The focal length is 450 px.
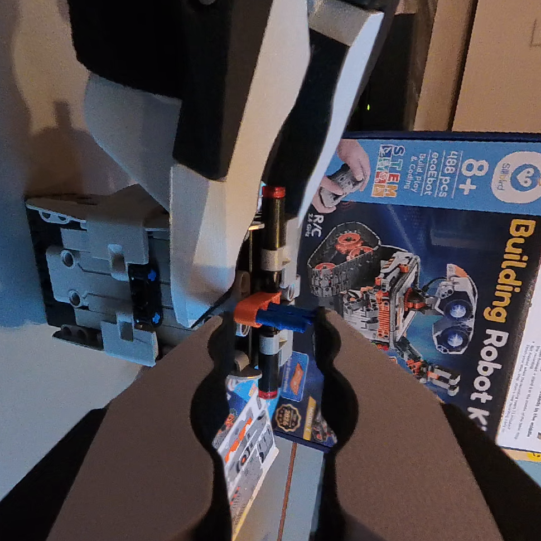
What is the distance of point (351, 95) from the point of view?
0.555 feet

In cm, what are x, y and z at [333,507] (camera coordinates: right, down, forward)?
(1.0, 3.9, 6.7)

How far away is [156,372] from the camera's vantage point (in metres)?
0.103

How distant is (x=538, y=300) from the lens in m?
0.504

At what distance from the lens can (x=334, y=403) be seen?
0.326ft

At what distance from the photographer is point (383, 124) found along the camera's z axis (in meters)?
0.604

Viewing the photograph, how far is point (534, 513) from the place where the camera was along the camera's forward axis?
0.065m

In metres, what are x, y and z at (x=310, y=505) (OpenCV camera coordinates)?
(0.069, 0.401, 0.698)

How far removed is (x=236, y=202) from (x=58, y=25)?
13.7cm

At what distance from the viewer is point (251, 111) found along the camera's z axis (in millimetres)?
114

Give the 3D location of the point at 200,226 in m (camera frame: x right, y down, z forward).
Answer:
(-0.019, -0.010, 0.128)

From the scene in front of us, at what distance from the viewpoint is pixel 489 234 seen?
40.5 centimetres

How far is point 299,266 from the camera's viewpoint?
483 millimetres
